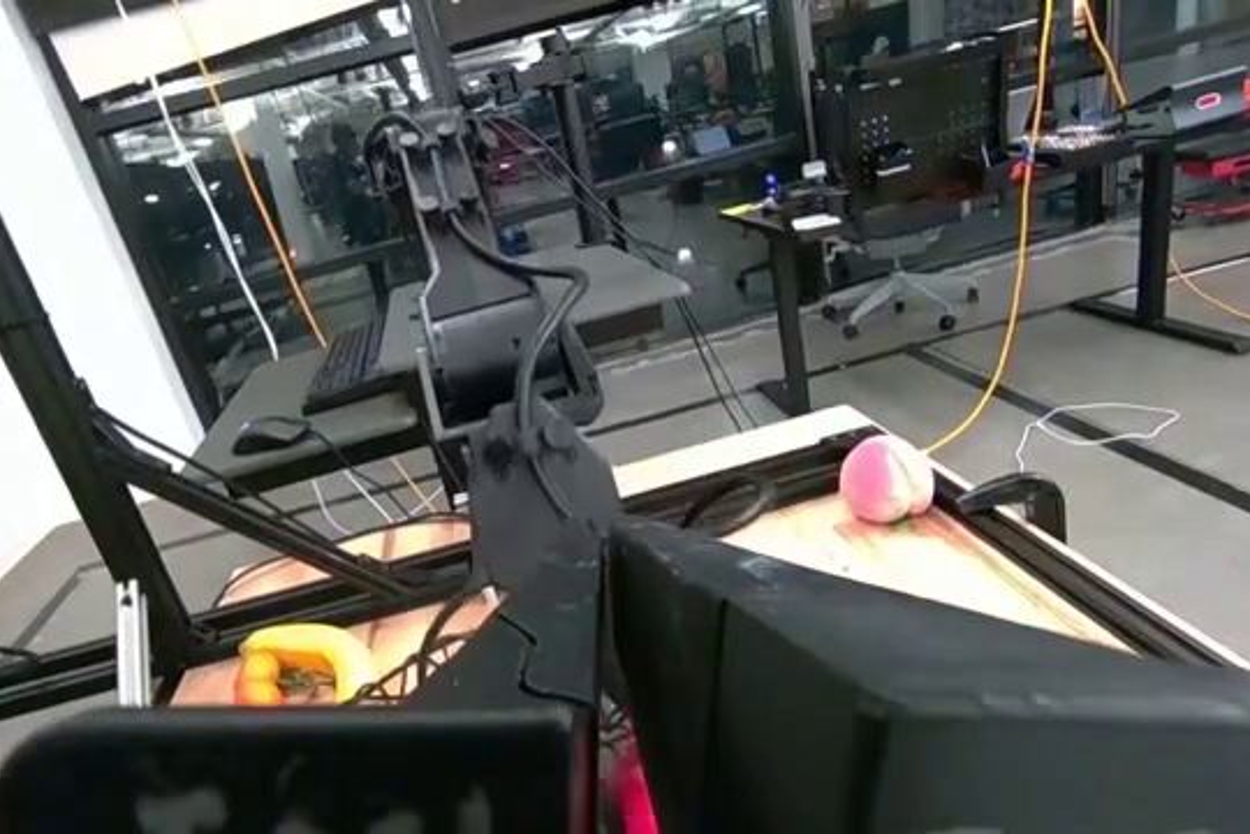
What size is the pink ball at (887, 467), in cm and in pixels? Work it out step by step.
True span: about 7.6 cm
Endpoints: (887, 436), (887, 522)
Span in the image = 522 - 436 = 86 px
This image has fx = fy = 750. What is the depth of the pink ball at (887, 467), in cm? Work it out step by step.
Distance = focal length * true span / span in the image = 750 * 7.6 / 86 = 66.3 cm
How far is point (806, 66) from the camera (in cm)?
352.2
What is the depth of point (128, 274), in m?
3.477
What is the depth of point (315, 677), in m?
0.654
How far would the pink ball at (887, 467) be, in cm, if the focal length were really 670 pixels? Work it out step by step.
Distance = focal length * true span / span in the image = 670 * 7.6 / 86 = 59.2 cm
